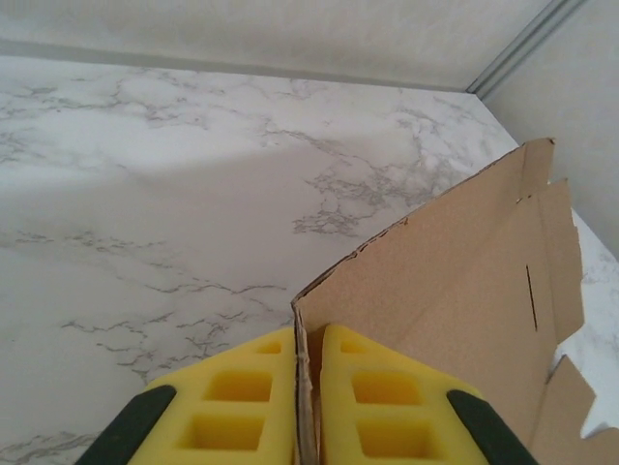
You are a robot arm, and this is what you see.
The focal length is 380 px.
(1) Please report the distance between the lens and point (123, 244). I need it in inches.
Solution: 8.2
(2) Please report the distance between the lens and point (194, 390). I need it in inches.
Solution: 2.5
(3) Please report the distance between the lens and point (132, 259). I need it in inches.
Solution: 8.2
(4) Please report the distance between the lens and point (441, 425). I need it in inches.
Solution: 2.2
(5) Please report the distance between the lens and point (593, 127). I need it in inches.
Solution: 24.6
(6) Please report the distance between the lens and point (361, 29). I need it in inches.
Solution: 17.3
